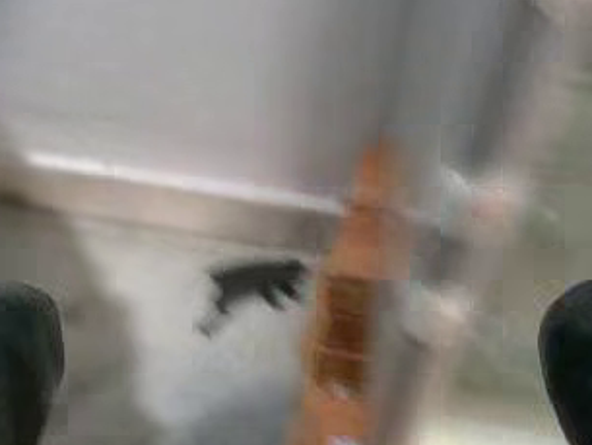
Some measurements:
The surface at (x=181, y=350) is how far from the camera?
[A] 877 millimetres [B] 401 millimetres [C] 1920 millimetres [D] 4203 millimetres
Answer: A
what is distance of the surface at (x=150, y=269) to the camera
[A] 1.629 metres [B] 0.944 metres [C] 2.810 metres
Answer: B
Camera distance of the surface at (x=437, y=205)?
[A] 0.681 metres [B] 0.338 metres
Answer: B
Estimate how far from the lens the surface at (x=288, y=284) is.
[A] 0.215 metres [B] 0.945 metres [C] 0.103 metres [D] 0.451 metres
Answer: B
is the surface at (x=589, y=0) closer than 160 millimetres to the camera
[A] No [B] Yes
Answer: A
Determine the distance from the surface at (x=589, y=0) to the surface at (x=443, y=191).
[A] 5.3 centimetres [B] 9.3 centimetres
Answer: B
